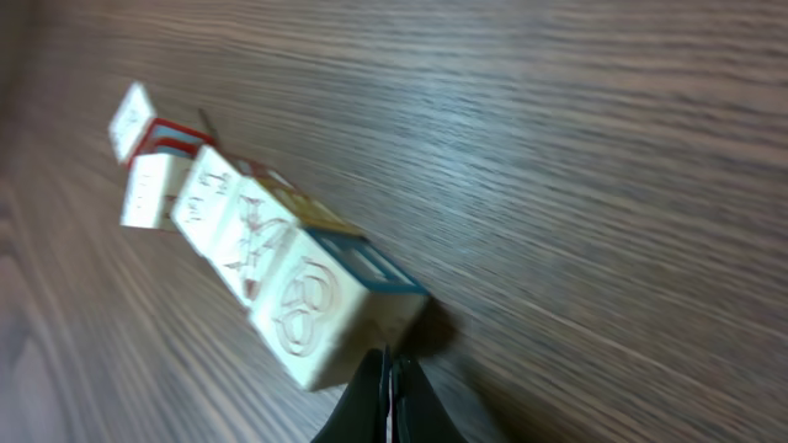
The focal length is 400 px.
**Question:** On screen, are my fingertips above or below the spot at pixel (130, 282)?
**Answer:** Below

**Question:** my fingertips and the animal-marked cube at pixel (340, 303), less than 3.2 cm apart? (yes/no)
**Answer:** Yes

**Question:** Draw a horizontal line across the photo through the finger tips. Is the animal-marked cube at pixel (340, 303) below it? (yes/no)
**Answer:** No

